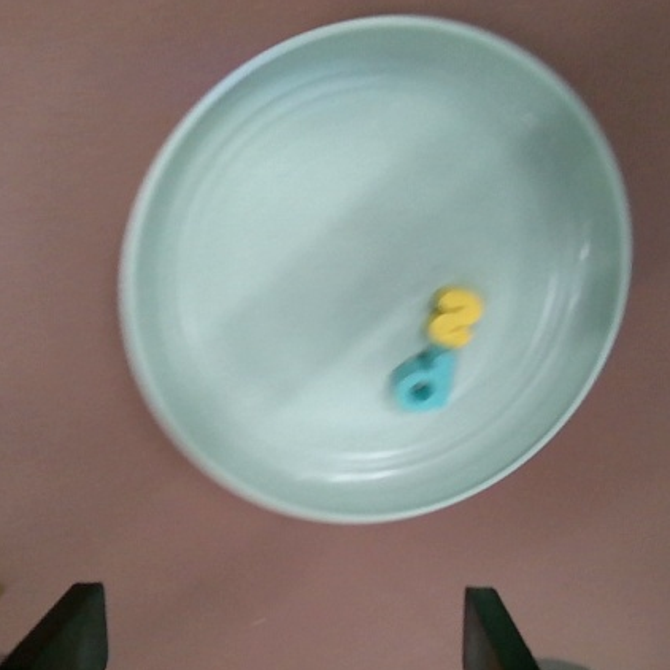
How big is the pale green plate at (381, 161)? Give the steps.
Actual span ~ 19.6 cm
Edges: (189, 456), (562, 83)
Apparent span = sqrt((562 - 189)**2 + (456 - 83)**2) = 528 px
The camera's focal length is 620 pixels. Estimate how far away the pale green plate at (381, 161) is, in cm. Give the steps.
Depth = focal length * actual span / apparent span = 620 * 19.6 / 528 = 23.0 cm
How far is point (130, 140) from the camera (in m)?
0.22
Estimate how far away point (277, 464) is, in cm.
27.2
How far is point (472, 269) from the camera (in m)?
0.26
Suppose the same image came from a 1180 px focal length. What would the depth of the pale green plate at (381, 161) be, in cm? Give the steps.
Depth = focal length * actual span / apparent span = 1180 * 19.6 / 528 = 43.8 cm
